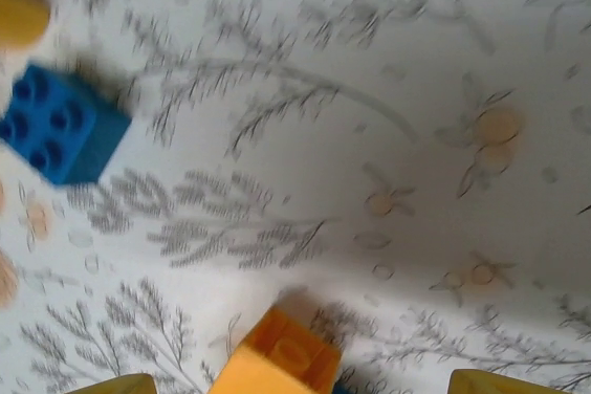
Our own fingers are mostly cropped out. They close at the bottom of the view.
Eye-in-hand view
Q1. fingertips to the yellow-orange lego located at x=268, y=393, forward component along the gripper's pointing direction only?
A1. 2.1 cm or so.

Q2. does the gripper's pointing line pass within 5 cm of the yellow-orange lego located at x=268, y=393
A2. Yes

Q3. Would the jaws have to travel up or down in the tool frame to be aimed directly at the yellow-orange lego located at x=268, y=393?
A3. Move the gripper down.

